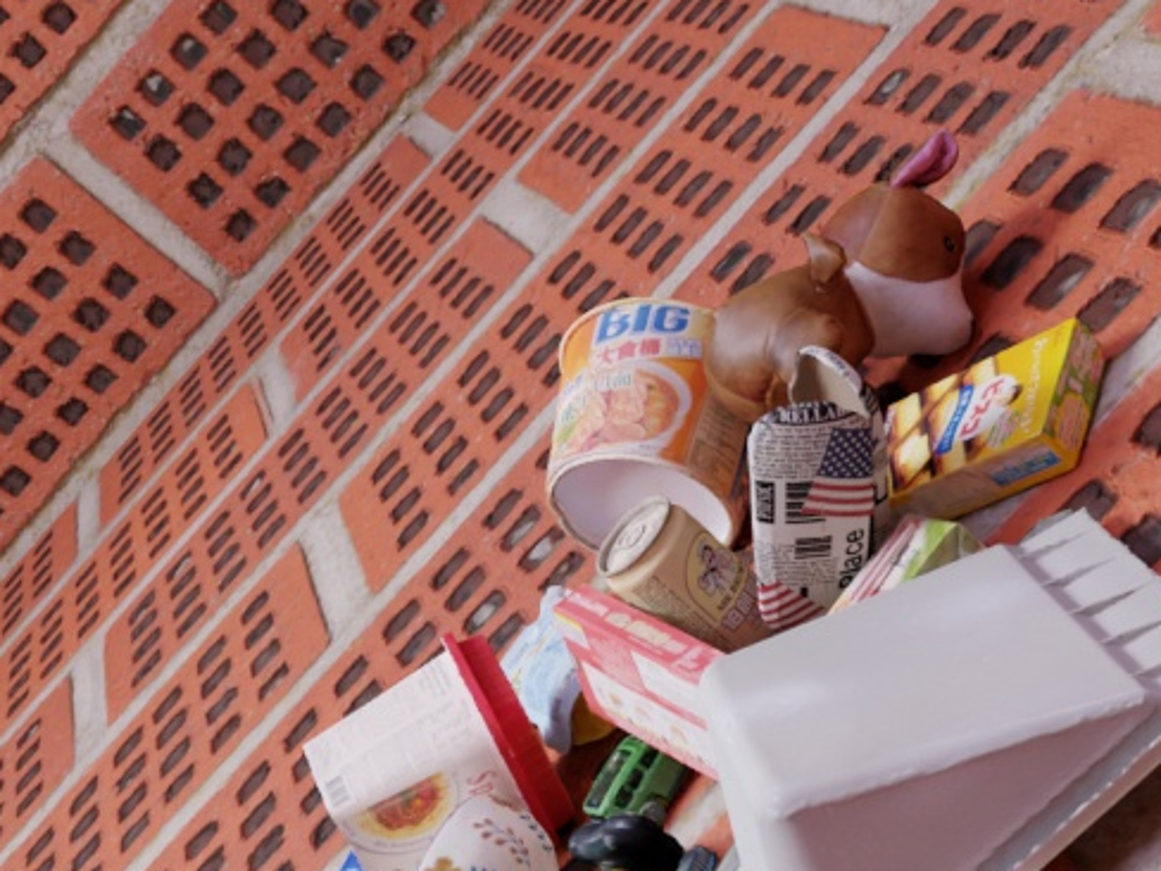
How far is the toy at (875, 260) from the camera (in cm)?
128.3
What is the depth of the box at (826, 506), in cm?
112.0
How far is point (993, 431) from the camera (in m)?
1.153
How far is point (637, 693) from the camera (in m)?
1.143
